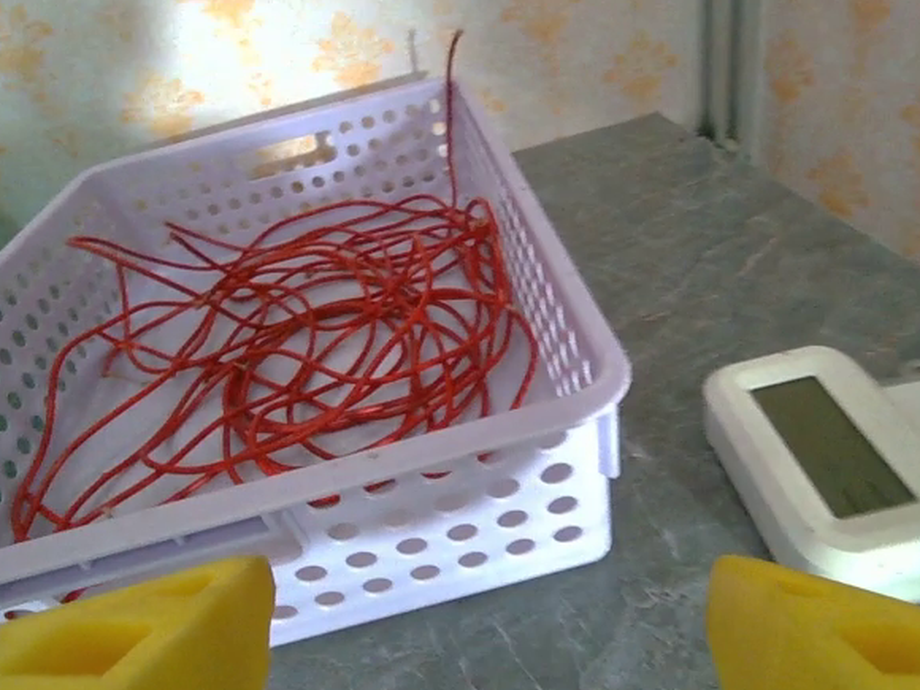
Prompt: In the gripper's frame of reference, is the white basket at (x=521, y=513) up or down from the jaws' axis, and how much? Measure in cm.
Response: 4.3 cm down

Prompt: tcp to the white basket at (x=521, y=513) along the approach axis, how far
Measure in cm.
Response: 6.7 cm

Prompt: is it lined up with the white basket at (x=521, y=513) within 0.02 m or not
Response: No

